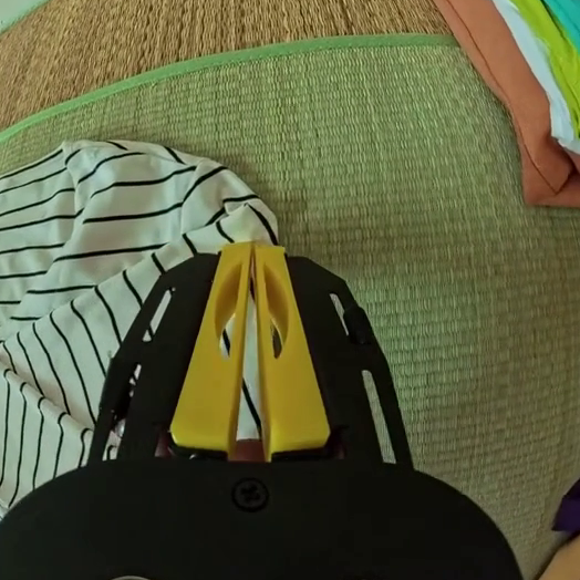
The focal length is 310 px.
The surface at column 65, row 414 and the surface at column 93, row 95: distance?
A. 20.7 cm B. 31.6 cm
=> B
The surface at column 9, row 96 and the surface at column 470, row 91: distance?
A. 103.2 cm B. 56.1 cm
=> B
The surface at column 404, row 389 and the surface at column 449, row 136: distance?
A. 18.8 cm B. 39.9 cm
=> A
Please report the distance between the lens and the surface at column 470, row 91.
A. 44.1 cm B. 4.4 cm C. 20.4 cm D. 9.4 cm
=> C
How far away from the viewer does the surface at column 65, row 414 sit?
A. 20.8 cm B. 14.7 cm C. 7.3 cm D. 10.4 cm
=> A
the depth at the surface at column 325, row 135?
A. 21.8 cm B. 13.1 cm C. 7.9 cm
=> A
